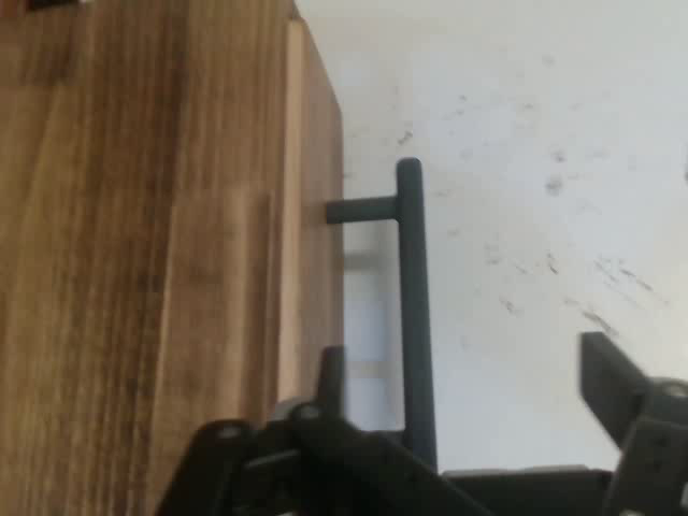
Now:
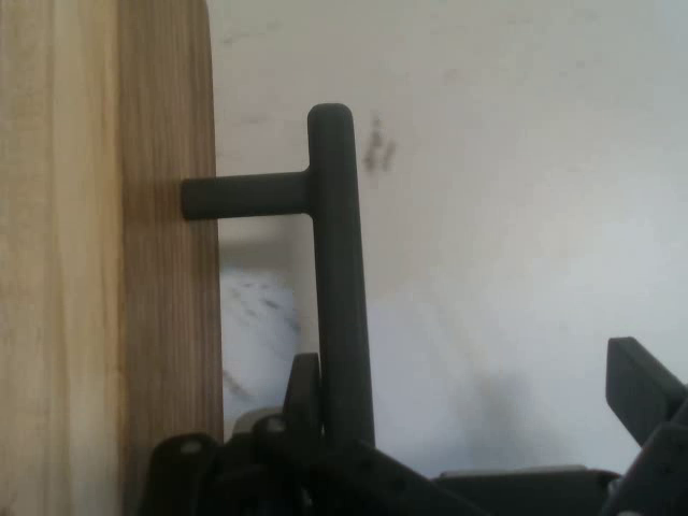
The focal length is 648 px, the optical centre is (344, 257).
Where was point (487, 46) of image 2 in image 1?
out of view
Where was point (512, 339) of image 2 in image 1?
out of view
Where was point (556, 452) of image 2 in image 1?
out of view
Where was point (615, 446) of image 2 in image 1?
out of view
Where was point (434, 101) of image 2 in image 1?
out of view
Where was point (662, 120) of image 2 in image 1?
out of view
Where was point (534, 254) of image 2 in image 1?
out of view
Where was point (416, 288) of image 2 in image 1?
out of view
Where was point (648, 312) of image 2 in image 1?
out of view
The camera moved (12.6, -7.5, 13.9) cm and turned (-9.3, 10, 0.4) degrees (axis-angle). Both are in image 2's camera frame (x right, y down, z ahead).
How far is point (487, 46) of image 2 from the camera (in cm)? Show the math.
Same point in image 1: out of view, so can't triangulate
Depth: about 28.0 cm
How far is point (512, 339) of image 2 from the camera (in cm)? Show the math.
Same point in image 1: out of view, so can't triangulate
Depth: about 25.9 cm
